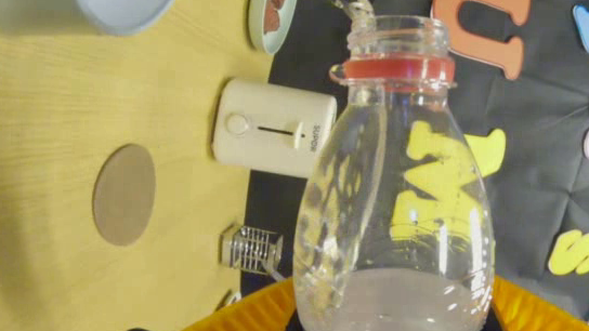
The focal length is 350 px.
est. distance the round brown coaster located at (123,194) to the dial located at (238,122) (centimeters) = 22.0
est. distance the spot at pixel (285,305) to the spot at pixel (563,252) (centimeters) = 124.6
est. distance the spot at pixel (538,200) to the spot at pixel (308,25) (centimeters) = 87.3
